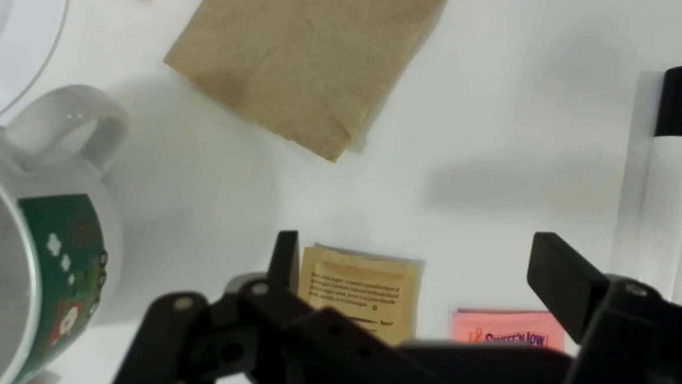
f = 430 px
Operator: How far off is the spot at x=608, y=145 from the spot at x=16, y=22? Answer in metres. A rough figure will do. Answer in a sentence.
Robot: They're about 0.32 m apart.
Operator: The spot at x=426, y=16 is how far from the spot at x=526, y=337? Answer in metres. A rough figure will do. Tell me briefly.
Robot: About 0.19 m apart.
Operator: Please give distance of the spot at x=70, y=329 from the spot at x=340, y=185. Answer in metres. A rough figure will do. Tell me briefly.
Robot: approx 0.14 m
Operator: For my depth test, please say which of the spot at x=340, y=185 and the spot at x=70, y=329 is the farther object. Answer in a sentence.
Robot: The spot at x=340, y=185 is more distant.
